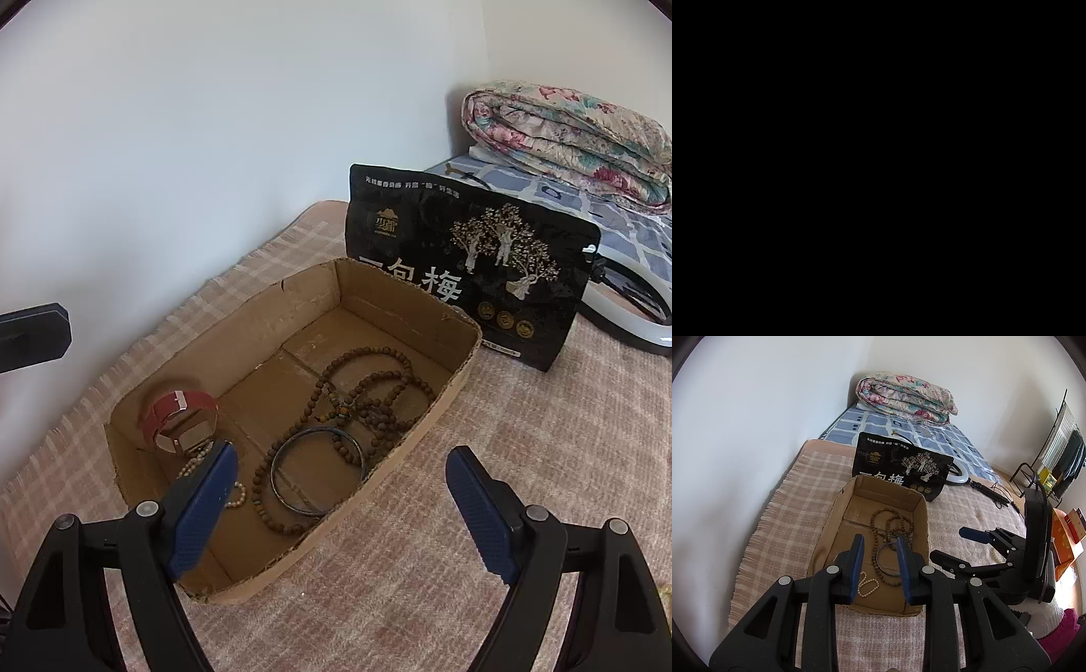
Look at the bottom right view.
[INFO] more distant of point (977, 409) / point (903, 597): Point (977, 409).
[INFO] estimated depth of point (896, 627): 8.1 inches.
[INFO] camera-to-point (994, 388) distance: 41.9 inches.
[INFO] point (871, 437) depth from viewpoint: 13.4 inches.
